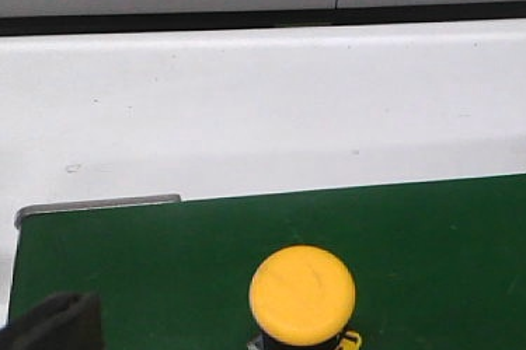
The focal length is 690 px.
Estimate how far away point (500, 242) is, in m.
0.344
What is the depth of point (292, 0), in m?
0.499
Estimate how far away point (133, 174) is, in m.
0.431
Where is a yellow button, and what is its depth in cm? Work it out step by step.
Position in the image: (300, 287)
Edge pixels: (250, 295), (354, 295)
Size in the image = 354 - 250 = 104 px
Physical size ≈ 4.0 cm
Depth = focal length * physical size / size in the image = 690 * 4.0 / 104 = 26.5 cm
